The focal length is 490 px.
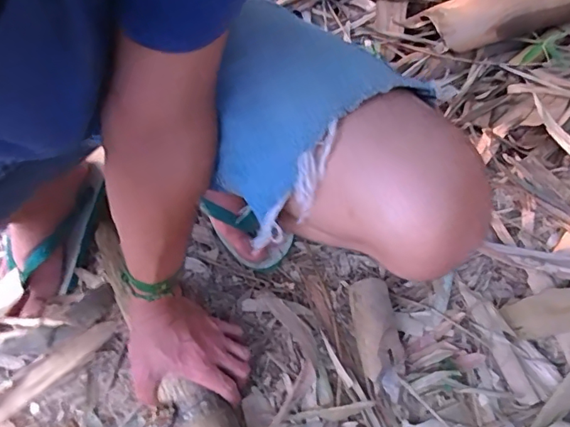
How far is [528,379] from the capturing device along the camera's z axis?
565 mm

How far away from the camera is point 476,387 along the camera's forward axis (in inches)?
22.41

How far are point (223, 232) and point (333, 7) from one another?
1.570 ft

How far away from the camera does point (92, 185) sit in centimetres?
71.4

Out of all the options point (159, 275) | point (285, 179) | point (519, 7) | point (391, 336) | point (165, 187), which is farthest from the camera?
point (519, 7)

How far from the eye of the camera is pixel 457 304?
24.41 inches

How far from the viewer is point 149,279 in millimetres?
493

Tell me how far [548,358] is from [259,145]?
472 mm

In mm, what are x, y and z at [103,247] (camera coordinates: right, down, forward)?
(-227, 43, 649)

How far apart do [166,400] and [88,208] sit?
0.300m

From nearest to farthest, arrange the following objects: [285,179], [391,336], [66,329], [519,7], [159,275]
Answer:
[285,179]
[159,275]
[391,336]
[66,329]
[519,7]

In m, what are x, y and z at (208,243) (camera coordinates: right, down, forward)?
(-0.104, 0.041, 0.688)

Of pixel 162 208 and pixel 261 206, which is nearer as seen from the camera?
pixel 261 206

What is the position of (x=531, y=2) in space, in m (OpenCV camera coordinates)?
(0.404, -0.347, 0.761)

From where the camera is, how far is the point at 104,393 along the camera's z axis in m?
0.613

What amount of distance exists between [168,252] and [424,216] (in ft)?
0.859

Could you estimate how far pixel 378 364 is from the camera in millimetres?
551

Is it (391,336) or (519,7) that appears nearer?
(391,336)

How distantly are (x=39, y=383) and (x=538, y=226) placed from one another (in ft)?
2.194

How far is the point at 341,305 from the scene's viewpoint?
2.088ft

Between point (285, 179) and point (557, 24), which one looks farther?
point (557, 24)

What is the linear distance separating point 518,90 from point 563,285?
0.338m

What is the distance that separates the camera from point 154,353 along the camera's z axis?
1.746 ft
